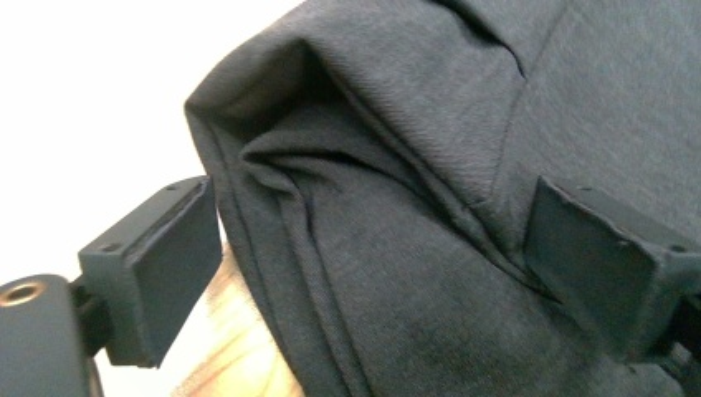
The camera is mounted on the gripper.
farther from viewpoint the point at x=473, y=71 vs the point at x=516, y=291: point at x=473, y=71
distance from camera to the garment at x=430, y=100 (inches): 4.1
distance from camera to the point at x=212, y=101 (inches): 4.1
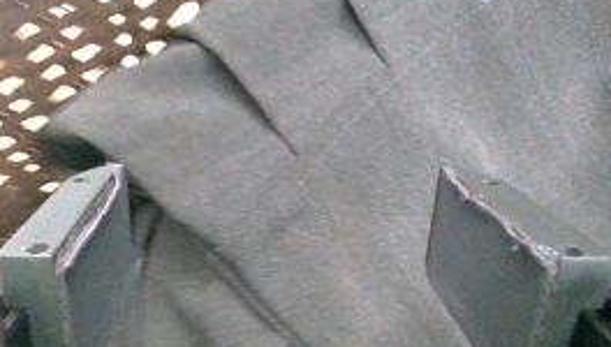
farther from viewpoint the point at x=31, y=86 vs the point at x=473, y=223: point at x=31, y=86
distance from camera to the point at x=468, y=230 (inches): 3.7
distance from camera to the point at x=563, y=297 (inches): 2.8
